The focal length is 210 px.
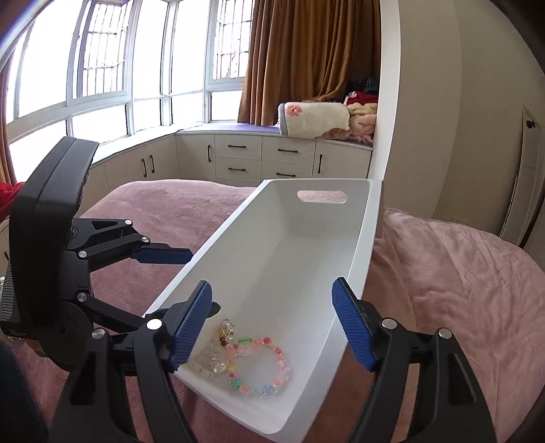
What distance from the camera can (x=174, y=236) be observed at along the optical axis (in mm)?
373

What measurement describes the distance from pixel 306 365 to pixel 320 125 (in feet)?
4.03

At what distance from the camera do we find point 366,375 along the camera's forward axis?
153 millimetres

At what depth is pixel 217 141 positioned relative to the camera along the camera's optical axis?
1.34 m

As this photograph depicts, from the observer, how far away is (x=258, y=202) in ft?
0.98

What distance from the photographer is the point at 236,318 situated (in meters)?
0.26

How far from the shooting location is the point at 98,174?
2.578 feet

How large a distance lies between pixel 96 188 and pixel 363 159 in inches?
61.45

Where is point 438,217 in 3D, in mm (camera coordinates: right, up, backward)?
(1073, 55, -1034)

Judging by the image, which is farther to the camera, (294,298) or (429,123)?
(429,123)

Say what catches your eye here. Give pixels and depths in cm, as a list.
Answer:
- pink bedspread (443, 290): 26.6 cm

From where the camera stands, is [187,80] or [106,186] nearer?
[106,186]

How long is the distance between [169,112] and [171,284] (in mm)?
2332

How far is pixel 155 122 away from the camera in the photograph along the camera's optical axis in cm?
181.1

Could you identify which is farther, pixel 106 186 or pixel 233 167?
pixel 233 167

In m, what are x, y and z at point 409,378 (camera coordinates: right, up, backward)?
(0.150, -0.166, -0.145)

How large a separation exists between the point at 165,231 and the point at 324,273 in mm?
310

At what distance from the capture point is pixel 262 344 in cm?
21.3
